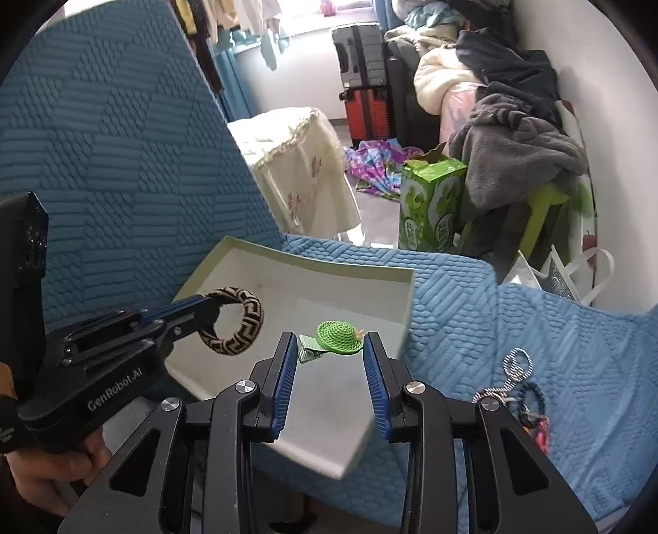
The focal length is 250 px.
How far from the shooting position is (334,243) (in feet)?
1.335

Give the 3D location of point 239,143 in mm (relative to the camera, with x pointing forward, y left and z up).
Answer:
(431, 173, 257)

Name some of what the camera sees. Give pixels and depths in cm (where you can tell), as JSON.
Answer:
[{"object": "box", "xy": [405, 304]}, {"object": "green carton", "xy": [432, 206], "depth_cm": 64.7}, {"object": "blue quilted sofa seat", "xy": [576, 349]}, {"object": "green hat-shaped hair clip", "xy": [339, 337], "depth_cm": 12.6}, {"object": "bangle", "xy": [246, 326]}]

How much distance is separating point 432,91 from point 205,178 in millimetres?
949

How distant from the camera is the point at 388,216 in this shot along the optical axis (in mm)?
1047

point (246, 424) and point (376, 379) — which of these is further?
point (376, 379)

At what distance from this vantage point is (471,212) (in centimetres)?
64.1

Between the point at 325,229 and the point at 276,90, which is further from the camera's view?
the point at 276,90

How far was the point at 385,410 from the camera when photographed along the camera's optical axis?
72 mm

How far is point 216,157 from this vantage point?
28.6 cm

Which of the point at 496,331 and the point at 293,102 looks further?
the point at 293,102

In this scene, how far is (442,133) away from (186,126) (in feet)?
3.110

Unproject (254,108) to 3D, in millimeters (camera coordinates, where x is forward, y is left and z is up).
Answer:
(1923, 685, 1544)

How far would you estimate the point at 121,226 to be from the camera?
0.190 metres

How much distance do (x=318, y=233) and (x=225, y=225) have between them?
1.302 ft

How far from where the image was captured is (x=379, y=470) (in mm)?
192

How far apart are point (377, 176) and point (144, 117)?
1.088 m

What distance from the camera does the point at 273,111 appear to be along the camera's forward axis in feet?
1.895
